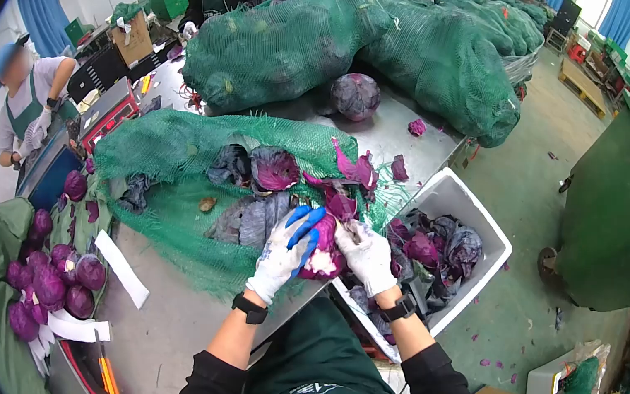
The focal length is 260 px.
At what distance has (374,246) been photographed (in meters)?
0.38

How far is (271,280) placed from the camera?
0.38 m

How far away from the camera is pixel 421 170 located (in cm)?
61.2

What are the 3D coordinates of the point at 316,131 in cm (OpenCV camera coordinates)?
(0.3, -15.4, 59.0)

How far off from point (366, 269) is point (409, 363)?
0.18 metres

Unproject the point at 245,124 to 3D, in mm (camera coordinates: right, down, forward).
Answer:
(-165, -169, 562)

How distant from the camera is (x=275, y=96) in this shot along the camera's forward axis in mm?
670

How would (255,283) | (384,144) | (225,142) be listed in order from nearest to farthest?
(255,283), (225,142), (384,144)

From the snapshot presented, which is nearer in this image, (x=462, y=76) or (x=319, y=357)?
(x=319, y=357)

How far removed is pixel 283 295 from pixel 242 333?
6.42 inches

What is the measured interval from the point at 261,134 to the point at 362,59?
0.43m

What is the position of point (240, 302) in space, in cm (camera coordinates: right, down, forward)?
(-12.3, 16.7, 37.3)

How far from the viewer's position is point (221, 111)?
0.72 metres

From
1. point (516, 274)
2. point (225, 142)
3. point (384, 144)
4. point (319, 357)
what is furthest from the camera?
point (516, 274)

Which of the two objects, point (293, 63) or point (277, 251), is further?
point (293, 63)

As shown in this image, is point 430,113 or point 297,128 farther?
point 430,113

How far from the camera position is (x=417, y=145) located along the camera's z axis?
64.9 centimetres

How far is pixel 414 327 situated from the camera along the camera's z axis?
1.122 feet

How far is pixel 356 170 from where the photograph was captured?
1.924ft

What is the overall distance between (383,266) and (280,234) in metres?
0.17

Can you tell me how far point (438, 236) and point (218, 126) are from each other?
32.37 inches

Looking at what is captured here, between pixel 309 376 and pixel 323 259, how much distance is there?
0.28m

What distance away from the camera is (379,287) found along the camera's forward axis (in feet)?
1.21
